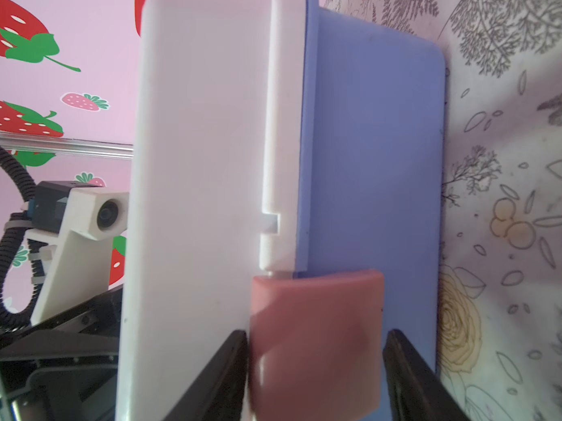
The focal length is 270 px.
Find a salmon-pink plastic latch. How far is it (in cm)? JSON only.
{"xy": [317, 320], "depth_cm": 8.7}
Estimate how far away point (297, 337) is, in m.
0.085
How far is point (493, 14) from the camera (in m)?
0.105
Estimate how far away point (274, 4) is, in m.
0.103
